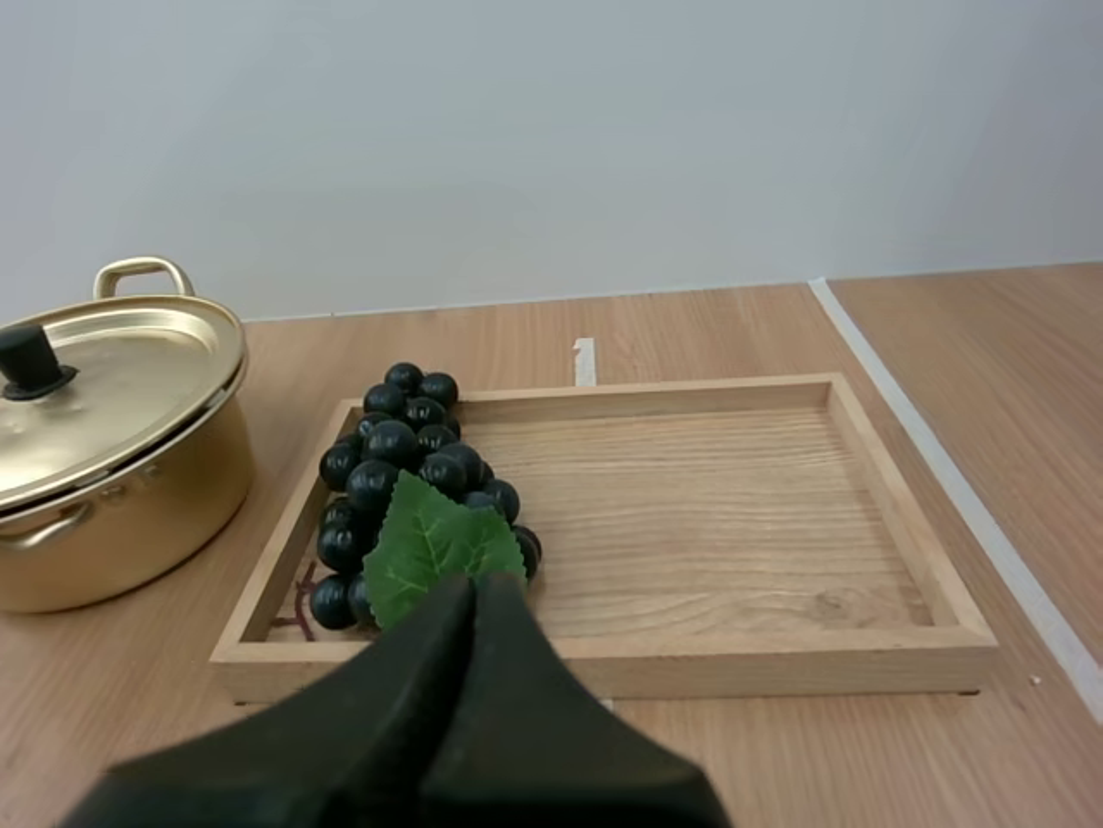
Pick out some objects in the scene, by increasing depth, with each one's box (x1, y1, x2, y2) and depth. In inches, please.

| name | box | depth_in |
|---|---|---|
| gold metal pot | [0, 257, 253, 612] | 9.9 |
| wooden tray | [212, 374, 996, 702] | 10.9 |

